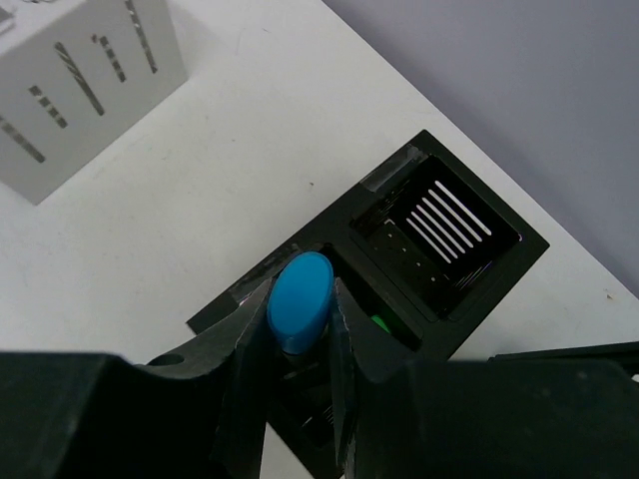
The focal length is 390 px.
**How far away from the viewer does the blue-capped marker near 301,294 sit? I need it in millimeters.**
116 millimeters.

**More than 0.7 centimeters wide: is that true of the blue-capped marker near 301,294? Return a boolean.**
True

